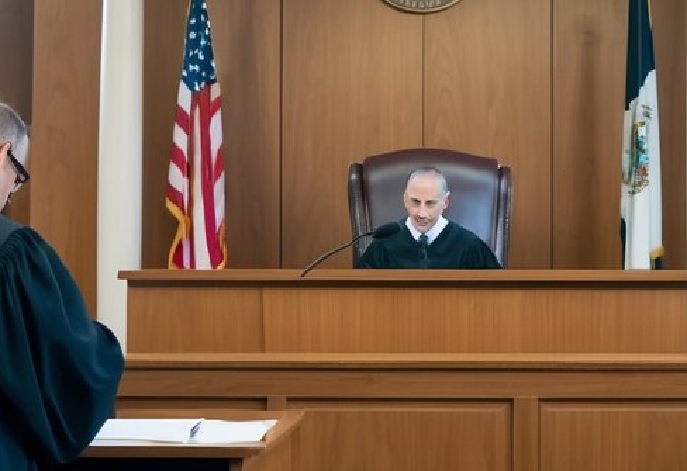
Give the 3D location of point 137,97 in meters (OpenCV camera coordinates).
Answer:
(-1.04, -0.70, 7.48)

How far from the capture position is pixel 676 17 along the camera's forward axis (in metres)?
7.74

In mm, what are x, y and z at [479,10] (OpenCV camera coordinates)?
(726, -1203, 7827)

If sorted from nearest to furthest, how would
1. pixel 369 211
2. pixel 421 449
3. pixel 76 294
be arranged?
pixel 76 294
pixel 421 449
pixel 369 211

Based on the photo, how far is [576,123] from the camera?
780cm

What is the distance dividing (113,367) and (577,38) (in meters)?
5.33

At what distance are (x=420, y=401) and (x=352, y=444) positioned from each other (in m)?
0.27

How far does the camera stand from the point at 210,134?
742cm

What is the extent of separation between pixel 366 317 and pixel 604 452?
95cm

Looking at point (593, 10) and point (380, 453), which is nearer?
point (380, 453)

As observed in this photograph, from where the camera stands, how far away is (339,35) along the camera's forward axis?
7.86 metres

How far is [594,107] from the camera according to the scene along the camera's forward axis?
7798 mm

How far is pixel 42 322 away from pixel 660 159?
5214 mm

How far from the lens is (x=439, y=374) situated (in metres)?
4.93

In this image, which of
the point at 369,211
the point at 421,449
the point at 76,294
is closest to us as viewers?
the point at 76,294

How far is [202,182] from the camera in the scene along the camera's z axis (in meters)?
7.37

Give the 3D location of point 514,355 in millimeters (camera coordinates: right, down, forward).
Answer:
(587, 409, 5058)

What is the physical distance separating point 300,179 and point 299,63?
0.62 metres

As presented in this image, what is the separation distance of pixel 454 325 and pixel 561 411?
525mm

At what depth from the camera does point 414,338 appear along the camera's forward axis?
523cm

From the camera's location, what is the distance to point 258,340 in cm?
535

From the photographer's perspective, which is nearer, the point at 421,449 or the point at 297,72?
the point at 421,449
